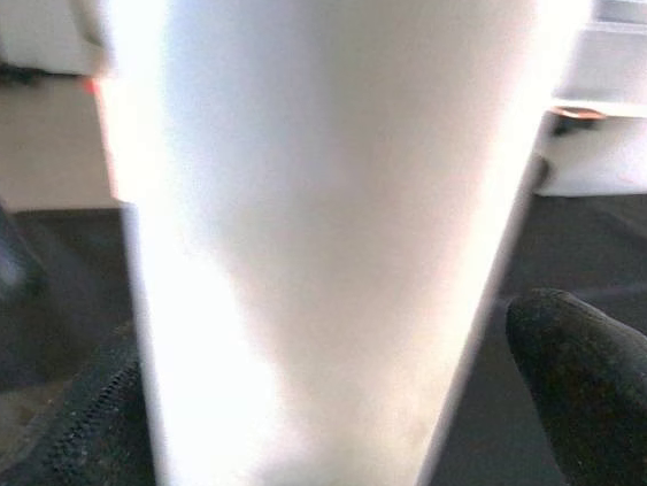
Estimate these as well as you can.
The distance of the surface at x=138, y=378 from the surface at x=206, y=434 is about 1.3 centimetres.
distance from the surface at x=189, y=377 to the surface at x=352, y=419 is roughly 2.3 centimetres
The surface at x=138, y=378 appears at a camera distance of 6.6 centimetres.
A string stretched from the surface at x=125, y=469 to the surface at x=179, y=422 would measure 1.0 centimetres.
Along the camera's viewing axis, the surface at x=352, y=419 is 6.3 centimetres out.
The image puts the surface at x=125, y=469 at a depth of 6.5 centimetres.
In camera coordinates, the surface at x=189, y=377 has a depth of 6.1 centimetres.
